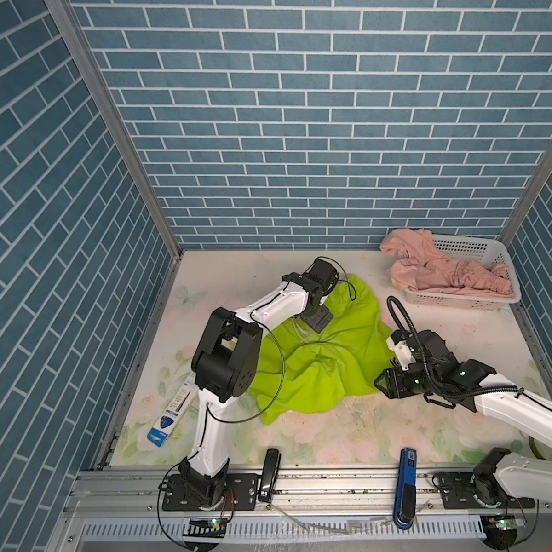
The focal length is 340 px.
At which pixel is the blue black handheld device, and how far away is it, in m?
(405, 498), 0.722 m
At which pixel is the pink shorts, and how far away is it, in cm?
(414, 263), 110.2 cm
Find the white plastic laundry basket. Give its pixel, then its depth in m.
(491, 251), 1.149 m
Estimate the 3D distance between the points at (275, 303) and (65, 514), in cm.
66.6
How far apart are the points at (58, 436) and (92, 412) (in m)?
0.113
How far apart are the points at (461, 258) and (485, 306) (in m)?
0.216
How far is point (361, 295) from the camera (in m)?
1.096
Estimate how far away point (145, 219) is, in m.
1.096
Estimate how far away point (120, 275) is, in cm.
95.1
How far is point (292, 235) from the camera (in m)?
1.240
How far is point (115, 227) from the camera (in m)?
0.935
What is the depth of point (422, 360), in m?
0.652
